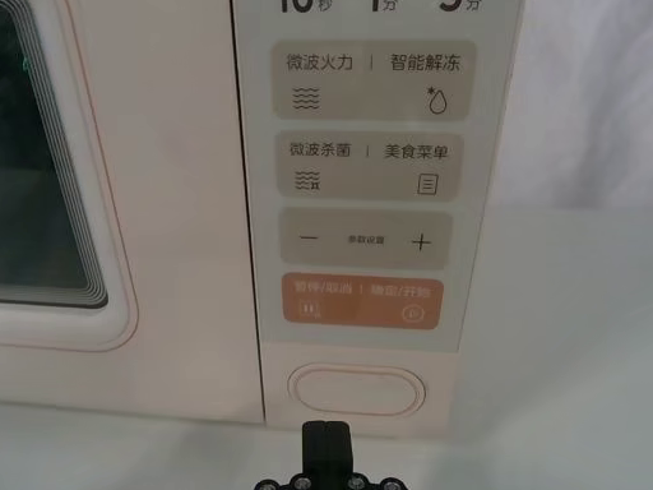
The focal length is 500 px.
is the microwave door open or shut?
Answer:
the microwave door is shut.
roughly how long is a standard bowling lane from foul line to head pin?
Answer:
about 18 metres (60 feet)
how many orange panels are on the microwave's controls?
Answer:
there is one orange panel.
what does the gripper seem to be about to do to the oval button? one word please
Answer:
press
From the camera, how far is the button at (355, 391)? (in millimetres)
Answer:
209mm.
